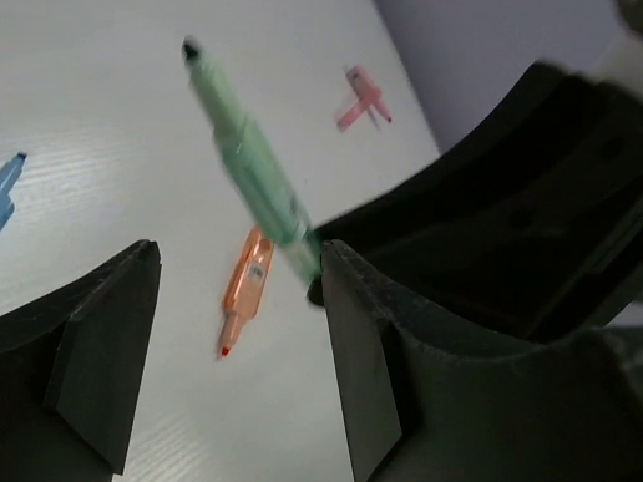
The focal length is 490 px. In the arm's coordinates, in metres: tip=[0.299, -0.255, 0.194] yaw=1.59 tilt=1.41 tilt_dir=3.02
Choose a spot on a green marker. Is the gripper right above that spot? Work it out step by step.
Green marker: pixel (249, 161)
Going straight down, the gripper lands at: (42, 339)
Gap right in the image ≈ -0.001 m
Gap up in the image ≈ 0.028 m
Image right, in the arm's axes = (cos(yaw), sin(yaw)) = (cos(1.59), sin(1.59)) = (-0.019, 1.000)
Image up, in the arm's axes = (-sin(yaw), cos(yaw)) = (-1.000, -0.019)
Move = gap right × image right + gap up × image up = -0.001 × (-0.019, 1.000) + 0.028 × (-1.000, -0.019) = (-0.028, -0.002) m
New position = tip + move = (0.299, -0.255) + (-0.028, -0.002) = (0.271, -0.257) m
Distance to move = √((-0.028)² + (-0.002)²) = 0.028 m
Lined up (within 0.02 m)? 0.028 ≥ 0.02, so no
